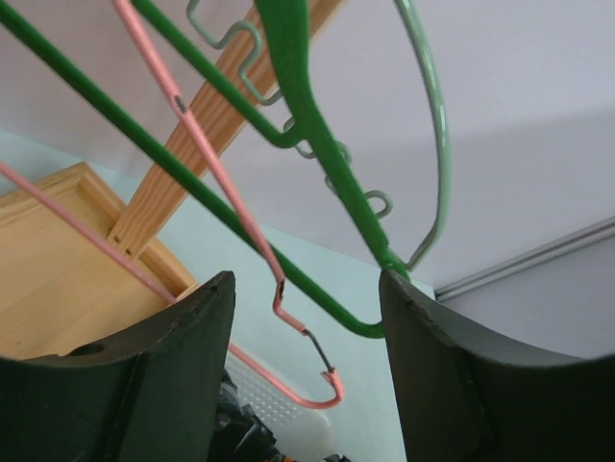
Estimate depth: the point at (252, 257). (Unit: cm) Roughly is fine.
Roughly 67 cm.
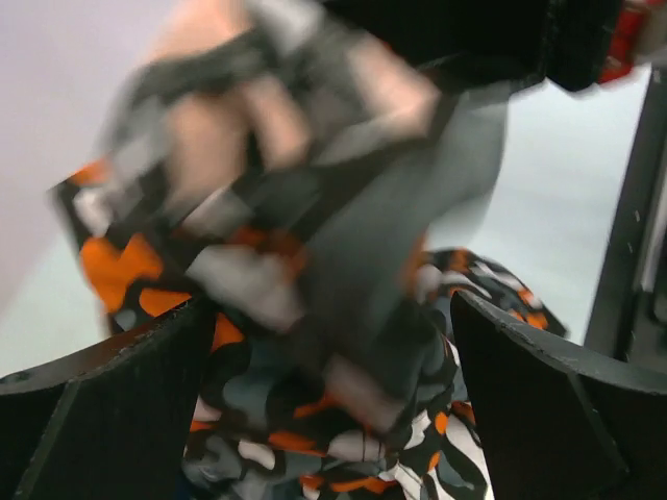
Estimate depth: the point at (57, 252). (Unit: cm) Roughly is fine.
Roughly 60 cm.
